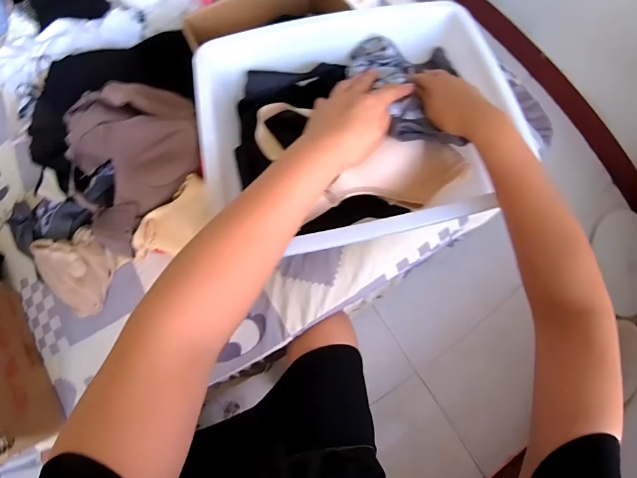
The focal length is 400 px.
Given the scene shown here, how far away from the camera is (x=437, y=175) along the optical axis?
47.2cm

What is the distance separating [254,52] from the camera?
0.466m

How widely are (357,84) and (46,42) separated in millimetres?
766

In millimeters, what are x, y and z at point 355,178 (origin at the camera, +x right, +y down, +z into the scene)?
(42, -67, 443)

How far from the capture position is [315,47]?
485 millimetres

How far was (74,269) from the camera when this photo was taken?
2.016 feet

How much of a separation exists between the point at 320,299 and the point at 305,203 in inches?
12.92

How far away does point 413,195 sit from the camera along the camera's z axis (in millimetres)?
454

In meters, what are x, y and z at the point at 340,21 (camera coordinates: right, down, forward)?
(0.038, -0.282, 0.476)

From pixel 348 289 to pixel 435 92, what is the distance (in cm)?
35.5

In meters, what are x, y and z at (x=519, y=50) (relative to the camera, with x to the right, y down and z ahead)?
(0.771, -0.648, 1.236)

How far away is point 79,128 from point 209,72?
31.7cm

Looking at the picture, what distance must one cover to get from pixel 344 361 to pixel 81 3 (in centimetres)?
97.8

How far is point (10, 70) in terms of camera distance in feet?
2.442

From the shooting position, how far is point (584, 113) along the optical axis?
3.758 feet

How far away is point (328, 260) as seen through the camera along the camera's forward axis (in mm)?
659

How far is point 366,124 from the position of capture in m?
0.394
